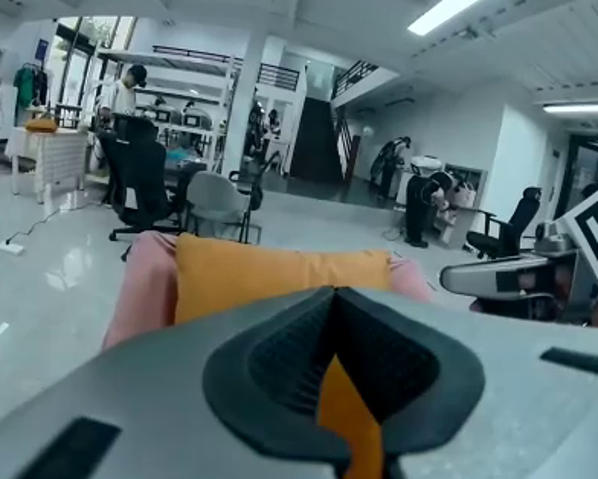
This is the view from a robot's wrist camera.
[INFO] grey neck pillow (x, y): Not in the image
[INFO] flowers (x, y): Flowers not found
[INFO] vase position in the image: Not in this picture
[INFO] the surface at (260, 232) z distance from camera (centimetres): 267
